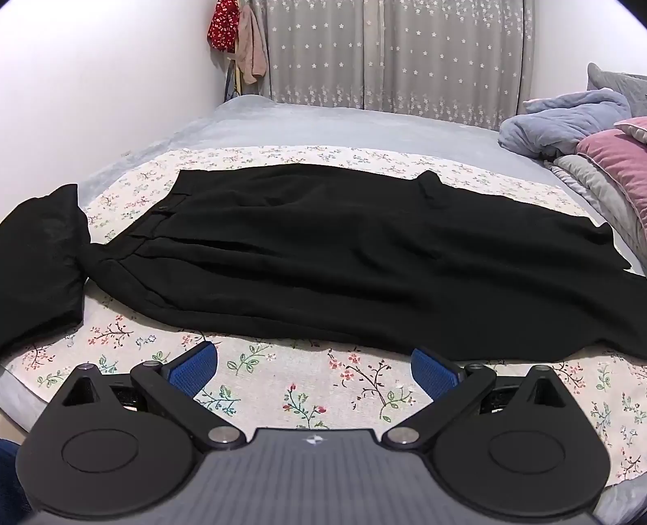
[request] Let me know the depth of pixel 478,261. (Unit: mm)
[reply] 329
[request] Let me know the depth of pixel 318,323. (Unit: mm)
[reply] 256
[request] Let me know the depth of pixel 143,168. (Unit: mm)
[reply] 653
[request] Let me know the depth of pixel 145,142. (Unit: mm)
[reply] 1555
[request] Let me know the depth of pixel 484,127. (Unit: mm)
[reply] 2134
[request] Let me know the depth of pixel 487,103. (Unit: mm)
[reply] 2007
